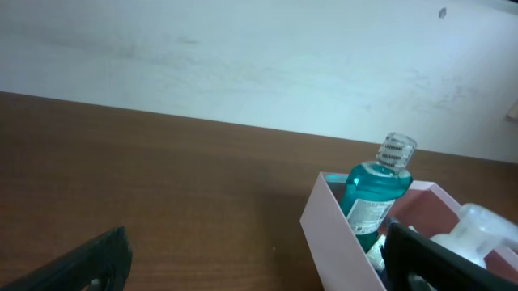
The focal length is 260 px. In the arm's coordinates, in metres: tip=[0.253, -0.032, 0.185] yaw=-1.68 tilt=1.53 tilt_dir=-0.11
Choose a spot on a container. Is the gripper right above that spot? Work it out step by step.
Container: at (336, 234)
Spot straight below the gripper: below the picture
Gap right in the picture ≈ 0.116 m
Gap up in the picture ≈ 0.143 m
Picture right, in the arm's axes = (cos(yaw), sin(yaw)) = (cos(-1.68), sin(-1.68)) = (-0.109, -0.994)
Picture up, in the arm's axes = (-sin(yaw), cos(yaw)) = (0.994, -0.109)
Move = gap right · picture right + gap up · picture up = 0.116 · (-0.109, -0.994) + 0.143 · (0.994, -0.109) = (0.129, -0.131) m
Target = tip + move = (0.253, -0.032) + (0.129, -0.131) = (0.382, -0.163) m
Distance to move = √(0.129² + (-0.131)²) = 0.184 m
Lined up (within 0.02 m)? 0.184 ≥ 0.02, so no
